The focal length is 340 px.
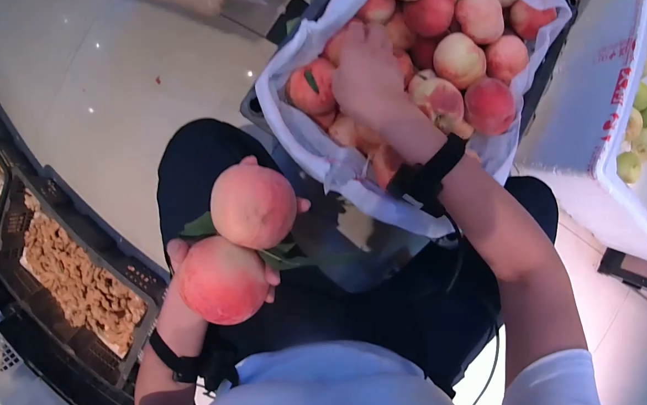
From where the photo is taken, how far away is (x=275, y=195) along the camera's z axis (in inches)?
10.73

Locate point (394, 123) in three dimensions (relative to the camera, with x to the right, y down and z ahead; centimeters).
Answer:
(6.6, -7.4, 30.9)

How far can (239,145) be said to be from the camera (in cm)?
51.5

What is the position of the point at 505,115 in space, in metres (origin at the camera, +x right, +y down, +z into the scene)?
(0.243, -0.111, 0.397)

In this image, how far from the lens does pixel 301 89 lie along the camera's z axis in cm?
42.0

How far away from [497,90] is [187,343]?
0.494 m

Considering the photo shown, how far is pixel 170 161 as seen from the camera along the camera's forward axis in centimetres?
47.9

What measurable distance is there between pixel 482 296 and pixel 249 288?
13.37 inches

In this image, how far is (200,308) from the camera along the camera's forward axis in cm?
25.8

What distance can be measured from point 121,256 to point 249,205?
59.5 centimetres

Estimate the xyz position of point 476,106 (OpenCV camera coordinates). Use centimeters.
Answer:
(20.7, -12.6, 41.3)

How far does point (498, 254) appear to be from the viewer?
0.294 m

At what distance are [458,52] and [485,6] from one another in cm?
8.3

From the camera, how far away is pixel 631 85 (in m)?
0.377

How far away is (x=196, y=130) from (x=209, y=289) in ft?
0.990

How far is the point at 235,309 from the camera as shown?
0.264 m

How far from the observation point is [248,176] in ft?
0.905
